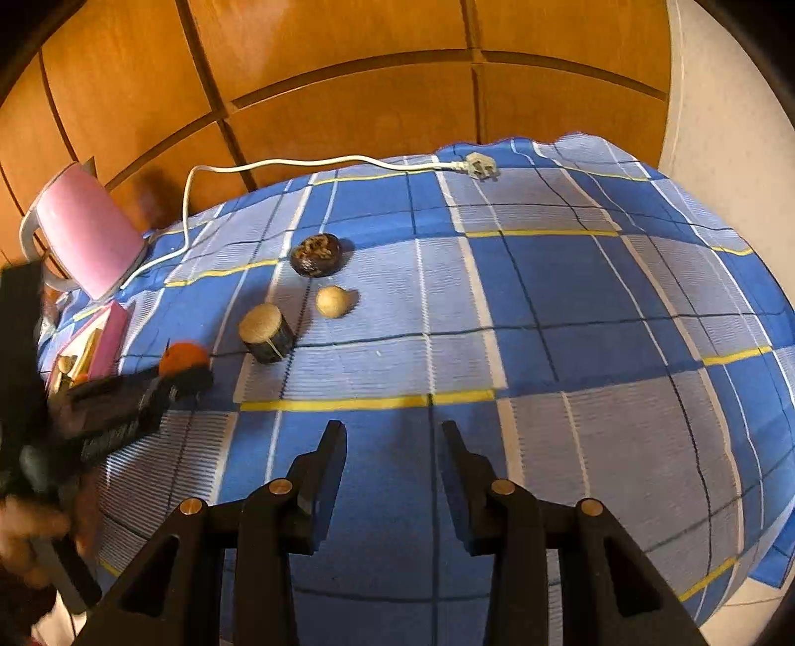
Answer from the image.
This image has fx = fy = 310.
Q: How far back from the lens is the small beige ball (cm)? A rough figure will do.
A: 21
